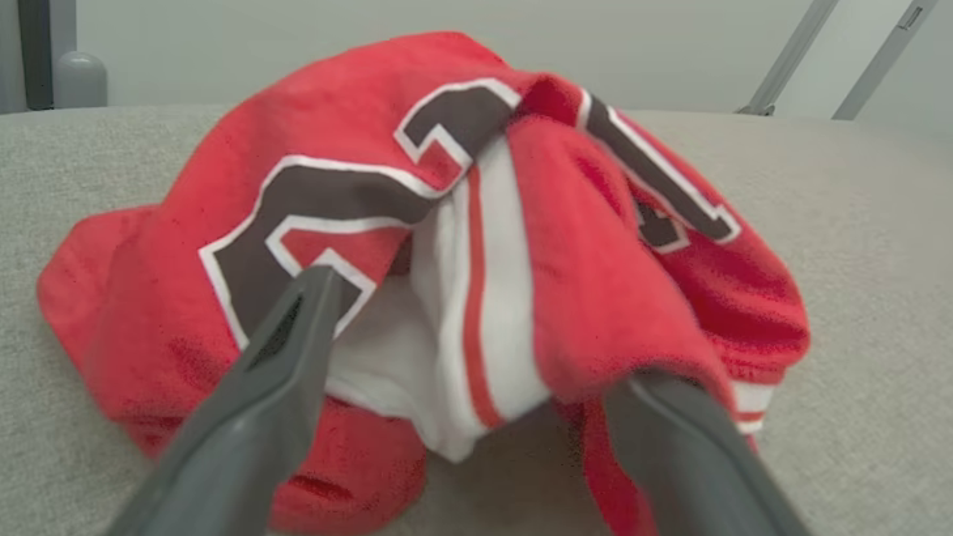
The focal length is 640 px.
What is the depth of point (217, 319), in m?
0.131
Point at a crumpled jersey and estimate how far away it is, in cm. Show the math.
Location: (318, 195)
Opposite edges: (292, 533), (563, 78)
Apparent size = sqrt((563 - 292)^2 + (533 - 78)^2) = 530 px
True size ≈ 11.9 cm
Depth = focal length * true size / apparent size = 640 * 11.9 / 530 = 14.4 cm
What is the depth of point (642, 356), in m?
0.086
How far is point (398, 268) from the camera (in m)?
0.140
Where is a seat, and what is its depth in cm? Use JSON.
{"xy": [945, 471], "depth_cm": 23.3}
